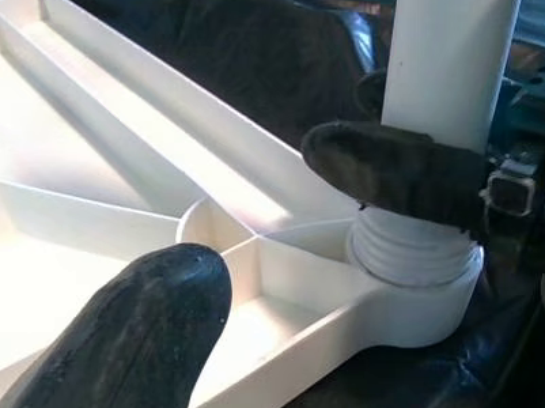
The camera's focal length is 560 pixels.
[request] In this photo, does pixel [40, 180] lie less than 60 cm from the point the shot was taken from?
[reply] yes
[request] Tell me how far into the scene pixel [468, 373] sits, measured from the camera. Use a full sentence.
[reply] In this image, the depth of pixel [468, 373] is roughly 18.9 cm.
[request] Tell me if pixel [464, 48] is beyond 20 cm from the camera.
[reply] no
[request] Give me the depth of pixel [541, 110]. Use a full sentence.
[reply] The estimated depth of pixel [541, 110] from the camera is 14.2 cm.
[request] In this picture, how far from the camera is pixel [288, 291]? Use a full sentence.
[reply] From the lens, pixel [288, 291] is about 21.6 cm away.
